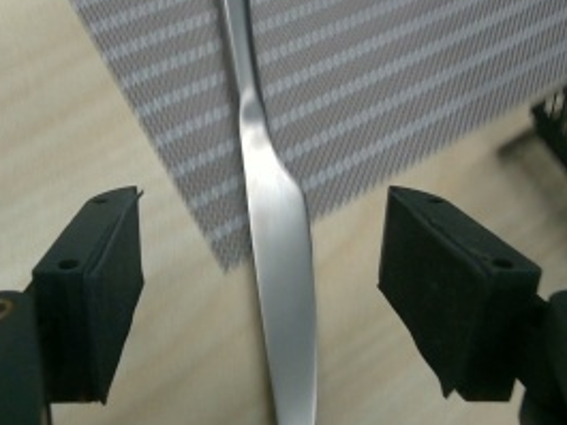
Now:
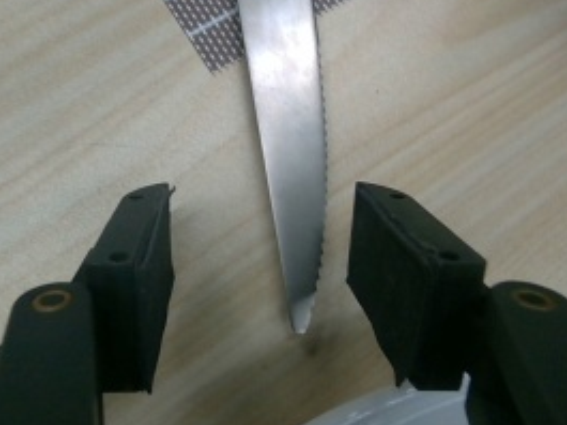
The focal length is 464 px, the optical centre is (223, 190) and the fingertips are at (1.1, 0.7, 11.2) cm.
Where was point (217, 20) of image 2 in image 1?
[218, 192]
